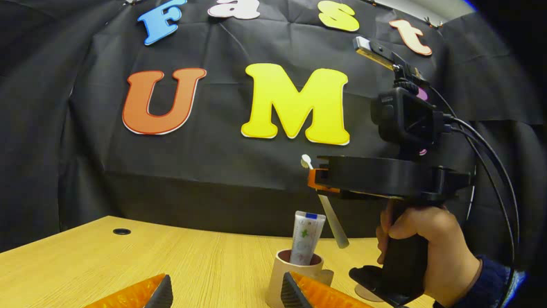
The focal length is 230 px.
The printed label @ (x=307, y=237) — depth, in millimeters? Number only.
301
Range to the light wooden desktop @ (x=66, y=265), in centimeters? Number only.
20.2
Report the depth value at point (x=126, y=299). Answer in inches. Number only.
2.9
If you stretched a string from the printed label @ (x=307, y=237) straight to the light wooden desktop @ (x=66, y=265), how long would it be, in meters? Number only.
0.417
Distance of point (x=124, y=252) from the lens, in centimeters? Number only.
33.6
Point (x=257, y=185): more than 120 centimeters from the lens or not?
no
